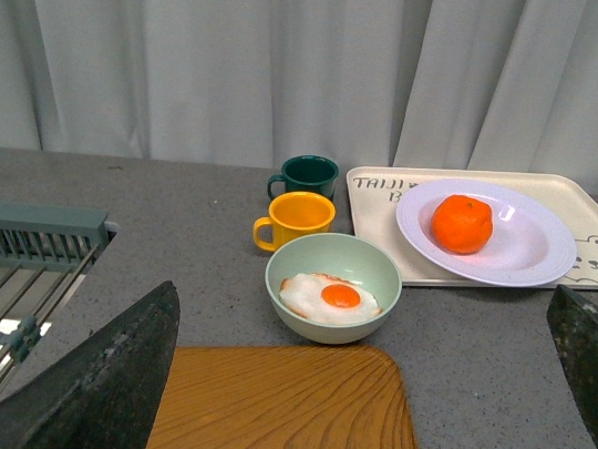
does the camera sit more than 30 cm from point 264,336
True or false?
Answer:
True.
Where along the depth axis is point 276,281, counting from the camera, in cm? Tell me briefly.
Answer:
Relative to the camera, point 276,281 sits at a depth of 45.1 cm.
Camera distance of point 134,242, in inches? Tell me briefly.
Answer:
Point 134,242 lies at roughly 22.2 in from the camera.
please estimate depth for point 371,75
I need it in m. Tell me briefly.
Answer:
Looking through the camera, point 371,75 is about 0.620 m away.
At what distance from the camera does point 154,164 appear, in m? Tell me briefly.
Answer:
From the viewpoint of this photo, point 154,164 is 0.735 m away.
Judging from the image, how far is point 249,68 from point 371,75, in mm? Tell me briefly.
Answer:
The estimated distance from point 371,75 to point 249,68 is 175 mm.
